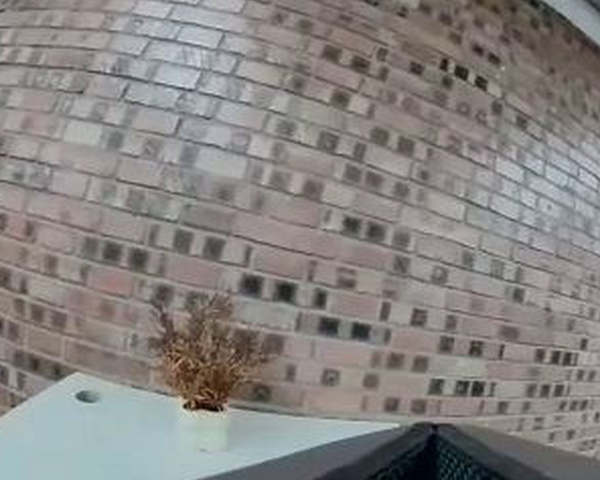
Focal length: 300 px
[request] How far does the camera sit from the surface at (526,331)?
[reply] roughly 703 mm
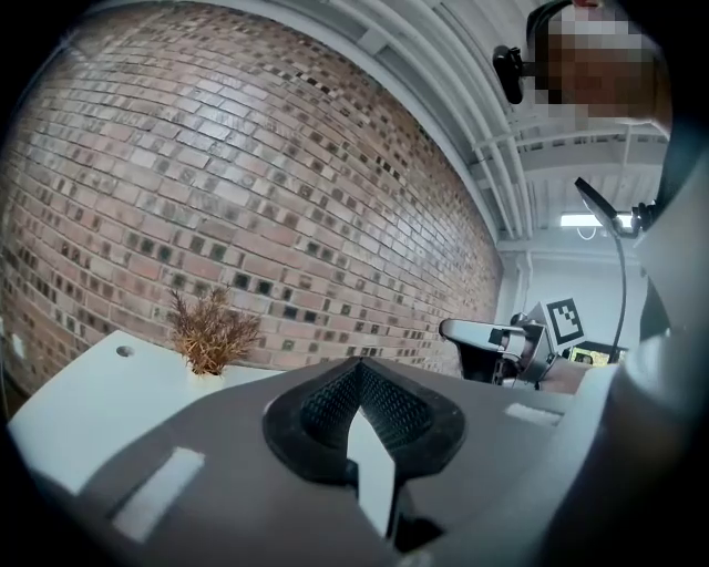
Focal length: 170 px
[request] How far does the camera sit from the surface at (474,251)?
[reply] roughly 1471 mm
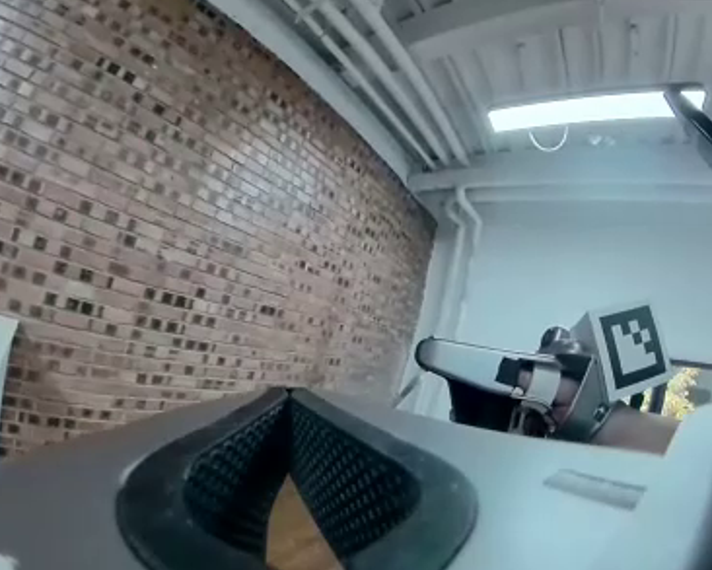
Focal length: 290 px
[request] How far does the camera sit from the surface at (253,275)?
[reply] roughly 1391 mm
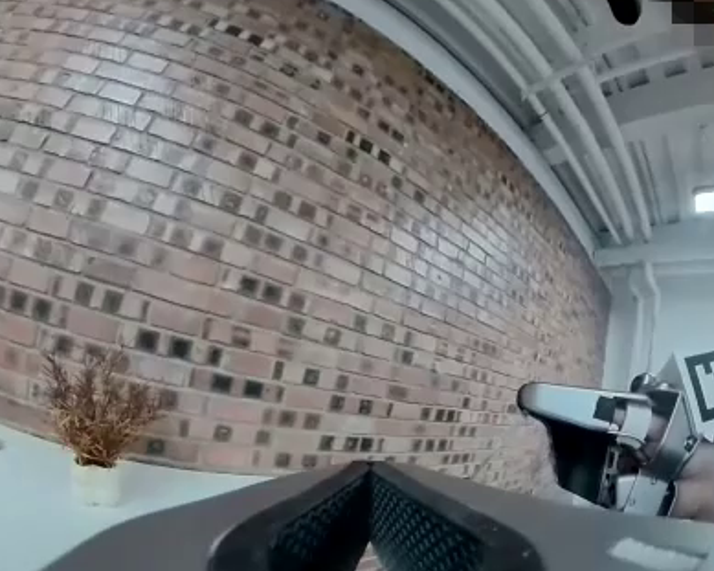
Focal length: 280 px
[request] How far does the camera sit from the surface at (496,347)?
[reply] roughly 1126 mm
